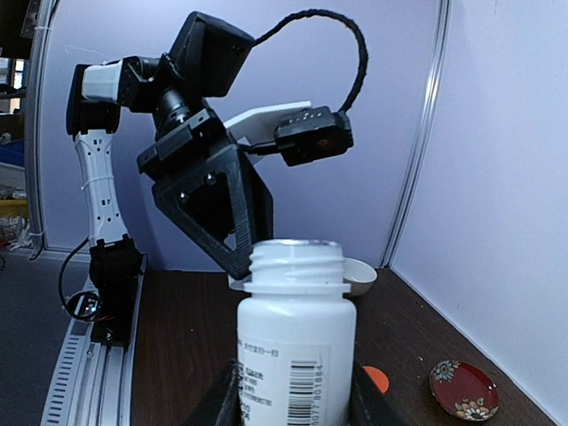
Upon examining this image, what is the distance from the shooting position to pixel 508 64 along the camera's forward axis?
1.796ft

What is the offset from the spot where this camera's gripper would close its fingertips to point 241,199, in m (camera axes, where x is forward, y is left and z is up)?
(0.084, 0.029, 0.061)

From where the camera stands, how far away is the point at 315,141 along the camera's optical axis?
209 millimetres

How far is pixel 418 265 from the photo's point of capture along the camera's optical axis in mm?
821

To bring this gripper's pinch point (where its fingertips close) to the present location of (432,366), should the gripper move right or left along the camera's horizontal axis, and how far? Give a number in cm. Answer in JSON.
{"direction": "right", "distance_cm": 28.8}

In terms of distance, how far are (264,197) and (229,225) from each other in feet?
0.11

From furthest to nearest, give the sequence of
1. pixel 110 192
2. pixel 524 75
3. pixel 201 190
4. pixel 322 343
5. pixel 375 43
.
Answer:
1. pixel 375 43
2. pixel 524 75
3. pixel 110 192
4. pixel 201 190
5. pixel 322 343

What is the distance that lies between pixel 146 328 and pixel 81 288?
7.43 inches

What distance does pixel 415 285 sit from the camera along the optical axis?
2.684ft

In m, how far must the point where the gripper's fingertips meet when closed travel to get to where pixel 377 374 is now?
0.32

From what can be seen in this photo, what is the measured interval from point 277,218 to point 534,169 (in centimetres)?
64.2

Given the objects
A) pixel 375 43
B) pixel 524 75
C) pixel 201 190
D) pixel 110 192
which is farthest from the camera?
pixel 375 43

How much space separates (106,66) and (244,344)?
16.81 inches

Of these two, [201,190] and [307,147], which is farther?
[307,147]

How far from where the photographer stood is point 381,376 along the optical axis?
339mm

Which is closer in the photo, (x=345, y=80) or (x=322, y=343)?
(x=322, y=343)

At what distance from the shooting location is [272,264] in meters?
0.07

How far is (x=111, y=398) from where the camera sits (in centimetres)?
31.6

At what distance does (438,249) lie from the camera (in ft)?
2.48

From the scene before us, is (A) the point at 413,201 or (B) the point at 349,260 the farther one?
(A) the point at 413,201

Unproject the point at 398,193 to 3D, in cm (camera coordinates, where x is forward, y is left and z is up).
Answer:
(88.8, -34.2, 5.5)

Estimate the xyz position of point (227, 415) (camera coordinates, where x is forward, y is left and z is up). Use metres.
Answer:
(0.063, 0.015, -0.052)

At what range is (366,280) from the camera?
2.310ft

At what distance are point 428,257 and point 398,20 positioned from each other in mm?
678

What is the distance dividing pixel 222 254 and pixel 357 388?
0.12 meters

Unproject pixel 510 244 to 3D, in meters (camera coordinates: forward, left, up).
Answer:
(0.551, -0.504, -0.076)

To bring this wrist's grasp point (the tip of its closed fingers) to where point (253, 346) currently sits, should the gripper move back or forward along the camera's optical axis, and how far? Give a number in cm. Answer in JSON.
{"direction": "back", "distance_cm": 2.5}
